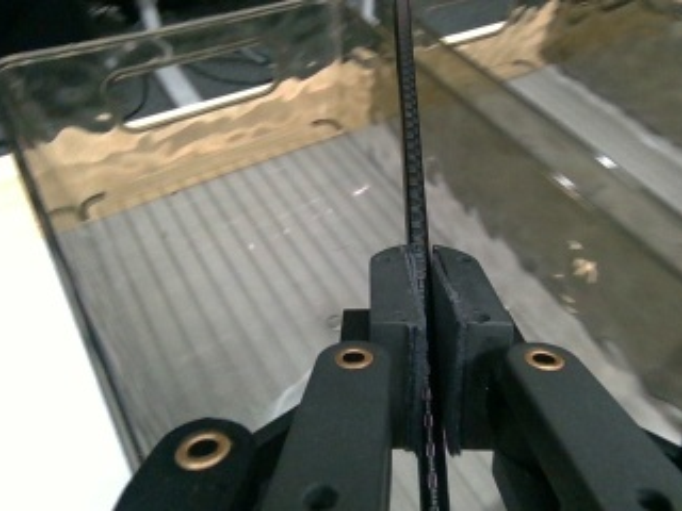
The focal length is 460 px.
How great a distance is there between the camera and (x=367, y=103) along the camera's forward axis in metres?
0.26

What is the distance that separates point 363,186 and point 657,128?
0.668 ft

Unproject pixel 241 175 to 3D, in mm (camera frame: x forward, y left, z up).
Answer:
(257, 53, 44)

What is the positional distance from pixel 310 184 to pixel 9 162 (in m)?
0.16

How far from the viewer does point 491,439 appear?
0.08 m

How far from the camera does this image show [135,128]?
23.5 centimetres

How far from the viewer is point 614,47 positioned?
289mm

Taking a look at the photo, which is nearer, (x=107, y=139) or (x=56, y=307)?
(x=56, y=307)

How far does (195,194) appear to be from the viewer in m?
0.25

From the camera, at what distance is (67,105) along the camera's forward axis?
21.1 cm

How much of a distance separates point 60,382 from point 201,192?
0.11 m

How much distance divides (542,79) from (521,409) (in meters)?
0.33

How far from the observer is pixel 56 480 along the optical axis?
0.554 feet

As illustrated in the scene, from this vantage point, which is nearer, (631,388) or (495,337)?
(495,337)

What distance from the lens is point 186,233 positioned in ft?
0.76

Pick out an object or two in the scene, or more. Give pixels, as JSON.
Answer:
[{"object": "black chopstick", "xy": [412, 160]}]

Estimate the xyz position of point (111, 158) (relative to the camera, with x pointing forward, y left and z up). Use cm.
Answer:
(23.8, 11.3, 4.8)

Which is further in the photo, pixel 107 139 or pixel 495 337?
pixel 107 139
